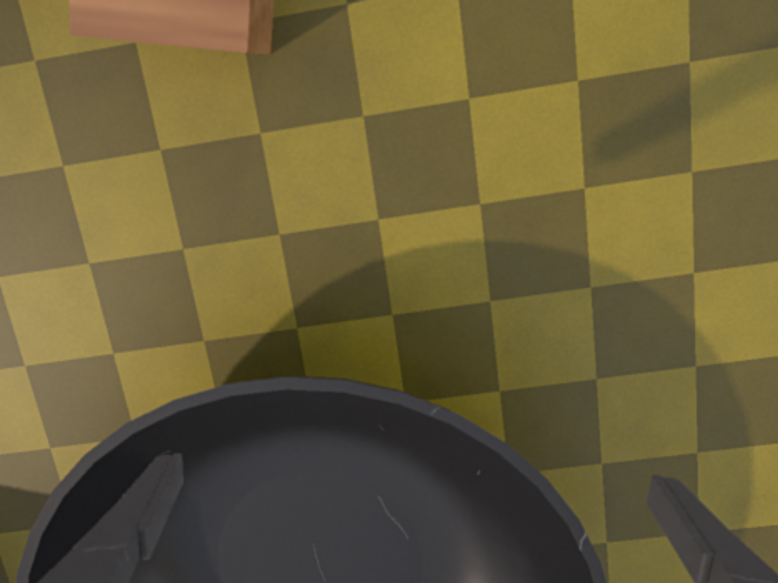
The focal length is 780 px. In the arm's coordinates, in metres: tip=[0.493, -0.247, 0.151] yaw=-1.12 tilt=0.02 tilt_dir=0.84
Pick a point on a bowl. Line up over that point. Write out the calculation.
Bowl: at (334, 535)
Spot straight below the gripper: (400, 325)
Gap right in the picture ≈ -0.017 m
Gap up in the picture ≈ -0.066 m
Picture right, in the arm's axes = (cos(yaw), sin(yaw)) = (cos(-1.12), sin(-1.12)) = (0.436, -0.900)
Picture up, in the arm's axes = (-sin(yaw), cos(yaw)) = (0.900, 0.436)
Move = gap right × picture right + gap up × picture up = -0.017 × (0.436, -0.900) + (-0.066) × (0.900, 0.436) = (-0.067, -0.013) m
Goal = tip + move = (0.493, -0.247) + (-0.067, -0.013) = (0.426, -0.260) m
Length of the move = √((-0.067)² + (-0.013)²) = 0.068 m
Lined up already (within 0.02 m)? 0.068 ≥ 0.02, so no
